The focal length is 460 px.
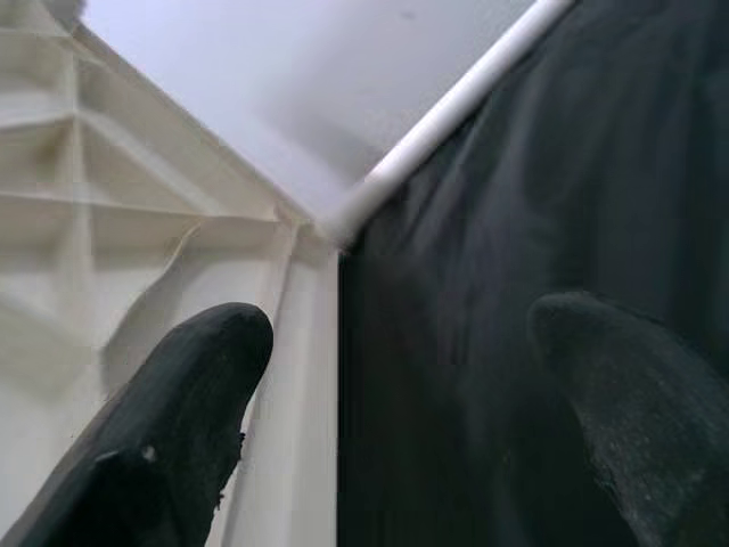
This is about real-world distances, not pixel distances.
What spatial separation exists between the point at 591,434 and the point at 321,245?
1.363ft

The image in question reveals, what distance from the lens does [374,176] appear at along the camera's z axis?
525mm

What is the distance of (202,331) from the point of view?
79 millimetres

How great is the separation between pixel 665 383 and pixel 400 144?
0.482 m

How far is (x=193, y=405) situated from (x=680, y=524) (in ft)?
0.226

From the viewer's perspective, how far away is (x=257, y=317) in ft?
0.305

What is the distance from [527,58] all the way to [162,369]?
47.8 cm

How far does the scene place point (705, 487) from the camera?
0.189 feet

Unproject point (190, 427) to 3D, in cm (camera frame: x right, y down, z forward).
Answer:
(-2.5, 2.3, 6.5)

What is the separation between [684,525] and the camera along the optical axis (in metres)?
0.061

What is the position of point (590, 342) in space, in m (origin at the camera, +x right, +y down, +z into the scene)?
(0.040, 0.014, 0.082)

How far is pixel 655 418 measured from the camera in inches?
2.59

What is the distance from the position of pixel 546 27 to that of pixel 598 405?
460 millimetres

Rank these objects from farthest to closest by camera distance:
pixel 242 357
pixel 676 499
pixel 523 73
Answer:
pixel 523 73 → pixel 242 357 → pixel 676 499

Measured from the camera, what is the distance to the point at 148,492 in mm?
58

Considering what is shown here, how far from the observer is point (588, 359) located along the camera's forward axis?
0.082 metres

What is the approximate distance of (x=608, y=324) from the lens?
0.079 m

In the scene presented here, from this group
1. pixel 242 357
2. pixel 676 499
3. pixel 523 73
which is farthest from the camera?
pixel 523 73

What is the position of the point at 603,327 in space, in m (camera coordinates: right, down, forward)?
(0.042, 0.011, 0.080)

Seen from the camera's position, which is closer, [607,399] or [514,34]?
[607,399]

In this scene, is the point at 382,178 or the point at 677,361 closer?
the point at 677,361

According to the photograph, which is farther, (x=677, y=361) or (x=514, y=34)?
(x=514, y=34)
